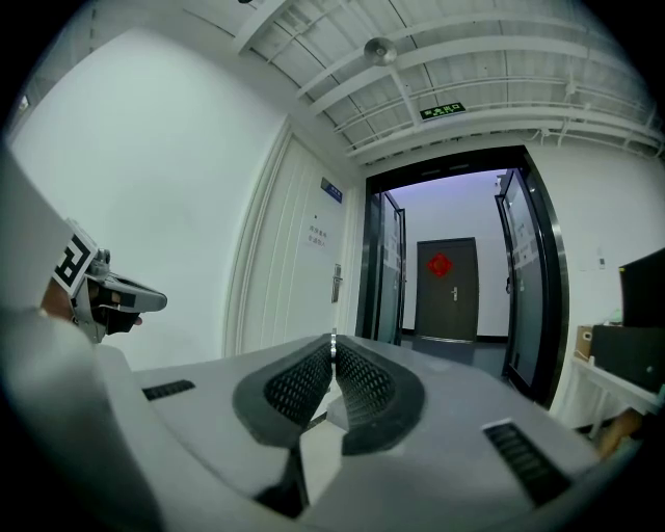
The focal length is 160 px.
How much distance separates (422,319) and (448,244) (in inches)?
71.96

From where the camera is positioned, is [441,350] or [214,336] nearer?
[214,336]

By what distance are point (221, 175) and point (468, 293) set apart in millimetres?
4127

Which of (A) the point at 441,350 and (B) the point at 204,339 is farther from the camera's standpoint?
(A) the point at 441,350

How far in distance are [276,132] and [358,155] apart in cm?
100.3

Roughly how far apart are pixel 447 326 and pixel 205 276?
402.9 cm

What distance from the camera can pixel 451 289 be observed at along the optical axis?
116.31 inches

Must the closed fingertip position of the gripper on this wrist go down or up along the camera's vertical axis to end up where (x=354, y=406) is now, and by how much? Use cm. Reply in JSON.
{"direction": "down", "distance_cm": 3.9}

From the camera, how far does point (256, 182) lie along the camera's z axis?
73.0cm

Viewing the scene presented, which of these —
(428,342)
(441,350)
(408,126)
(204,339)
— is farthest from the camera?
(428,342)

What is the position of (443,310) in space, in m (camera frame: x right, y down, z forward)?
(2.403, 1.084, 2.986)

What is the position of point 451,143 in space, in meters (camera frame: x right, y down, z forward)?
(1.209, -1.213, 1.167)

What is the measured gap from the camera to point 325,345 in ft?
0.314

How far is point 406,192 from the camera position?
3951mm

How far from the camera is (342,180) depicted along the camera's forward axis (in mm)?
1420

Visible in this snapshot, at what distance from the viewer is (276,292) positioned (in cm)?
86.9

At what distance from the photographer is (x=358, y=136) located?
1.437m

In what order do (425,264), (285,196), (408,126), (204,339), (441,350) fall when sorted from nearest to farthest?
(204,339), (285,196), (408,126), (441,350), (425,264)

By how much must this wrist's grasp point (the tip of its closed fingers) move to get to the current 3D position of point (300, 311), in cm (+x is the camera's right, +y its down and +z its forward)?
(-21.6, 27.9, 89.7)

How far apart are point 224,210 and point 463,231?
4.166 m

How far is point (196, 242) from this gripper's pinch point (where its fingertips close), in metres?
0.713

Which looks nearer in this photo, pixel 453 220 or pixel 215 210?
pixel 215 210

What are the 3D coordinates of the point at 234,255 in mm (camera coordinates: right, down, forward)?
(-461, -28, 652)

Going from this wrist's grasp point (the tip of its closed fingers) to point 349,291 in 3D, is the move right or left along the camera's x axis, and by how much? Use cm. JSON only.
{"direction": "right", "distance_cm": 14.3}

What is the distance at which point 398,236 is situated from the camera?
6.817 feet

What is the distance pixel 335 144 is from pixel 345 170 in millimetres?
280

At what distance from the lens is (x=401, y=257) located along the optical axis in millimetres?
2106
